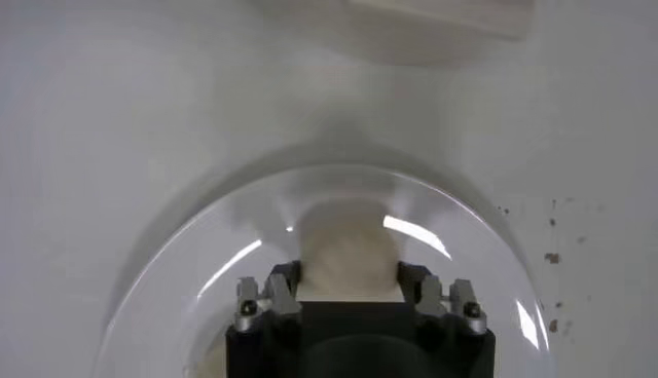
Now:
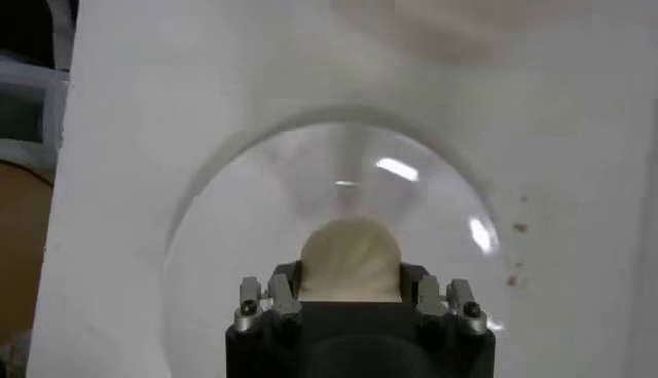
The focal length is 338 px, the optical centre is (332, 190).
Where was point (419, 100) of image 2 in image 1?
[403, 118]
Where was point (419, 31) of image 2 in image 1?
[390, 33]
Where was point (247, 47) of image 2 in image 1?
[173, 84]
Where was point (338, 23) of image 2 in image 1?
[286, 37]
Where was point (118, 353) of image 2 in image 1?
out of view
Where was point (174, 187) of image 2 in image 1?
[99, 278]
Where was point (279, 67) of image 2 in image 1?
[217, 103]
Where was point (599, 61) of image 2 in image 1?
[616, 38]
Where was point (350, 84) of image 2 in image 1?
[311, 111]
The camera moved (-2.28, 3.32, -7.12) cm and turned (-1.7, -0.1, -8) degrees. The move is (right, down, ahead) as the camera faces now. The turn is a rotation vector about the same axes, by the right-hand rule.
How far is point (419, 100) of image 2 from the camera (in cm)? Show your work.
Same point in image 1: (403, 118)
Lens distortion: small
Corrected for the turn = (403, 118) rotated by (1.7, 0.1, 8) degrees = (414, 118)
Shift in y = 118 - 100 = 18 px
Pixels from centre = 118 - 190 = -72 px
Depth = (focal length · move down - pixels from centre · move ahead) / shift = (338 · 3.32 - (-72) · (-7.12)) / 18 = (1122.16 - 512.64) / 18 = 609.52 / 18 = 33.9 cm
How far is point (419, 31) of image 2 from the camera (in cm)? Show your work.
Same point in image 1: (390, 33)
Lens distortion: small
Corrected for the turn = (390, 33) rotated by (1.7, 0.1, 8) degrees = (414, 30)
Shift in x = 414 - 419 = -5 px, too small to triangulate
Depth by eye ≈ 33.1 cm
